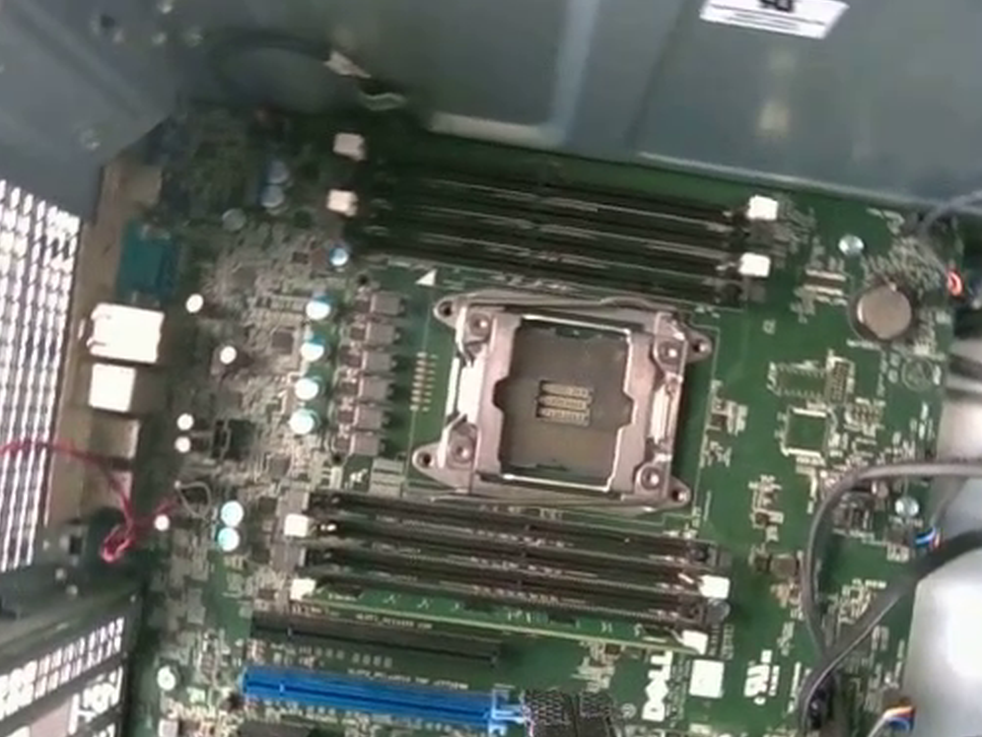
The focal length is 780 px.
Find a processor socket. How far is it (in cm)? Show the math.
Position in the image: (566, 387)
Edges: (449, 390), (677, 409)
Apparent size = √((677 − 449)² + (409 − 390)²) = 229 px
True size ≈ 8.4 cm
Depth = focal length × true size / apparent size = 780 × 8.4 / 229 = 28.6 cm
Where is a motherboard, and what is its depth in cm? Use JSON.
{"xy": [509, 416], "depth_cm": 28.8}
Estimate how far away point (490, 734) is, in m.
0.291
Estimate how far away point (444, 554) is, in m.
0.289
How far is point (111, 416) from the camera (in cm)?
27.0
